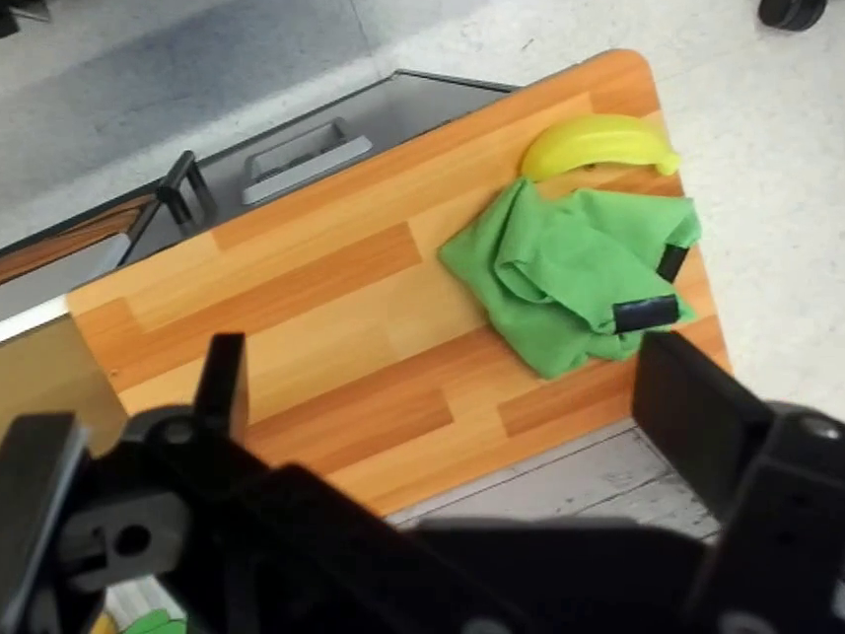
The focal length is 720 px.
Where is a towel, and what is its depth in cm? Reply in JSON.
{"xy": [554, 260], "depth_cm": 45.2}
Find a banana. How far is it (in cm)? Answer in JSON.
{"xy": [598, 137], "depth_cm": 45.8}
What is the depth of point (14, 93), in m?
1.016
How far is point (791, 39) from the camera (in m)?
1.068
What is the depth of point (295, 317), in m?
0.494
